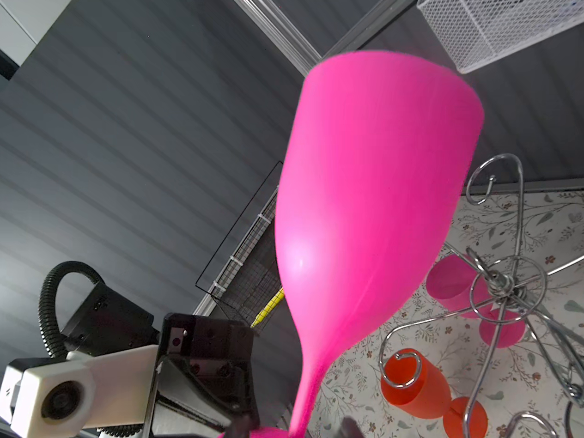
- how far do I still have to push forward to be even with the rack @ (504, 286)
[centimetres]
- Roughly 14.3cm.
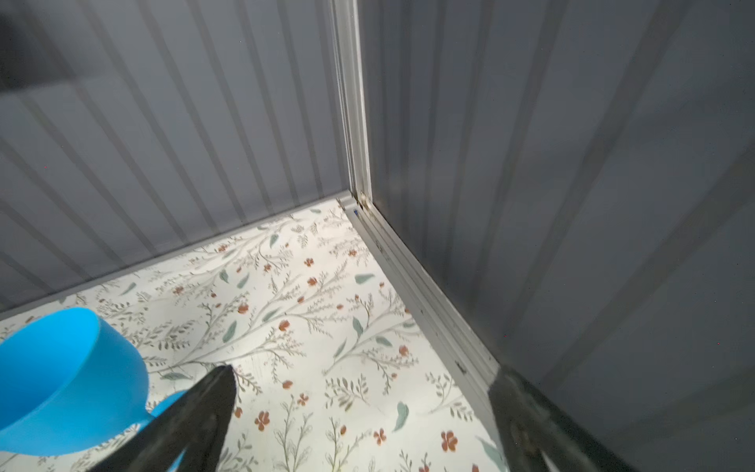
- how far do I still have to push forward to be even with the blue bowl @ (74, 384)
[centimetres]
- Roughly 5.2cm.
